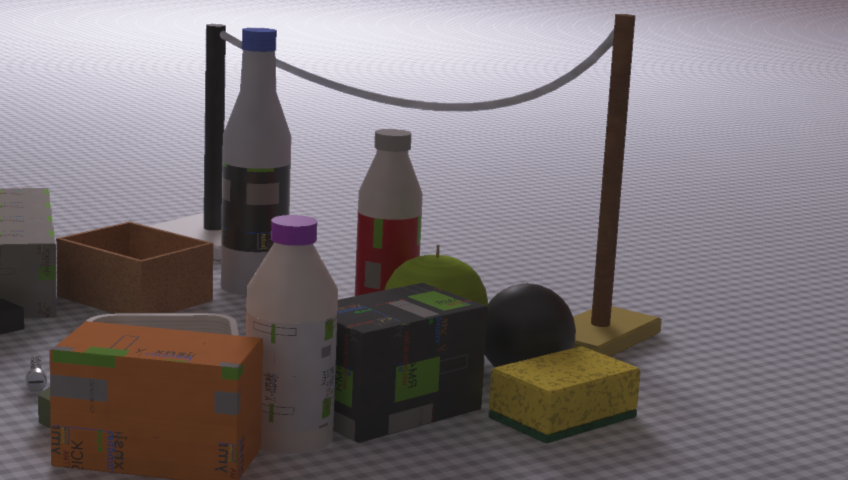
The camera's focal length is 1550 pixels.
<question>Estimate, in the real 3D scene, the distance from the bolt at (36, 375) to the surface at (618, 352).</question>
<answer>About 46 centimeters</answer>
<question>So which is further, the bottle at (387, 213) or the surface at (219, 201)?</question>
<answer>The surface at (219, 201)</answer>
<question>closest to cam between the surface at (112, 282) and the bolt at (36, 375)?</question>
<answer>The bolt at (36, 375)</answer>
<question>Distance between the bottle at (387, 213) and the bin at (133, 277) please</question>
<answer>About 22 centimeters</answer>
